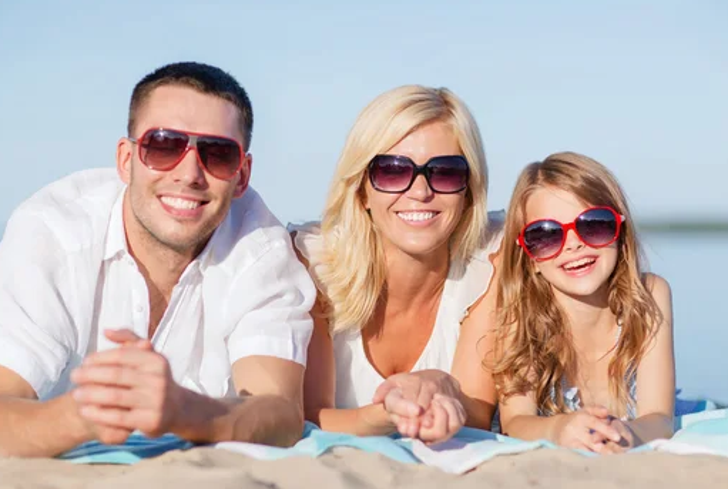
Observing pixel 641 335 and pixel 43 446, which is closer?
pixel 43 446

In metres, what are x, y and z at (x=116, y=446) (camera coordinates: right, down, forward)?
(-0.92, 0.75, 3.57)

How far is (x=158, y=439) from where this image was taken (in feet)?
12.0

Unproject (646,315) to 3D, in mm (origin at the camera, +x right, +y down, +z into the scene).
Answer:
(1387, 350, 4758)

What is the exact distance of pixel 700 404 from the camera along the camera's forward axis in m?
5.75

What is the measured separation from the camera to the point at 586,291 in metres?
4.75

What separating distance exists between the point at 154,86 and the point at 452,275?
187 centimetres

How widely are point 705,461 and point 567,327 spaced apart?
1.73 m

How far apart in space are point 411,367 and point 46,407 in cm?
234

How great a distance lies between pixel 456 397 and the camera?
14.7 ft

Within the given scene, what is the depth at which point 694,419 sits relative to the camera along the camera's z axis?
4984mm

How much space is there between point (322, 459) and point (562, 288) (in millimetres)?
1967

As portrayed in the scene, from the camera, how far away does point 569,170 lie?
4.79 metres

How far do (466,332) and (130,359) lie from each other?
2.31 meters

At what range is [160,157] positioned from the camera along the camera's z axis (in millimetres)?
4110

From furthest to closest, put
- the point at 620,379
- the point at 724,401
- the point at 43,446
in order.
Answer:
the point at 724,401
the point at 620,379
the point at 43,446

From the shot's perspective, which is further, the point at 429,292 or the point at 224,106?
the point at 429,292

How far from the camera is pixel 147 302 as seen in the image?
4.21 m

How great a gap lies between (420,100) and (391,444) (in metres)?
1.86

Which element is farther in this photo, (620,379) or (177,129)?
(620,379)

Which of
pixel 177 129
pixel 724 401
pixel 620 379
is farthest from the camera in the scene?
pixel 724 401

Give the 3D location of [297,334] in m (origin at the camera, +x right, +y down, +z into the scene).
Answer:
(-0.29, 0.39, 4.14)

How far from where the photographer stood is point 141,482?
292 cm
